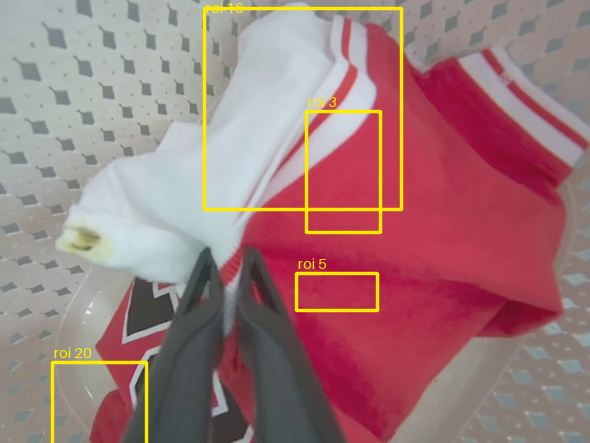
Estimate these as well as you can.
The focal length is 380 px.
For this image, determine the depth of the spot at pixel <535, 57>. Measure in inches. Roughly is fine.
Roughly 6 inches.
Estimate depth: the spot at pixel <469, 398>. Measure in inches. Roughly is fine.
Roughly 7 inches.
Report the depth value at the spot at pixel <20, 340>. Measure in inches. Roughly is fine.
Roughly 7 inches.
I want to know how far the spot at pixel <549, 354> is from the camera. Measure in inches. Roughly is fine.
Roughly 6 inches.
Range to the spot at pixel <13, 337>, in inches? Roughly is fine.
Roughly 7 inches.
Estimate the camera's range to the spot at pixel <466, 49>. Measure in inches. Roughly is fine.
Roughly 7 inches.
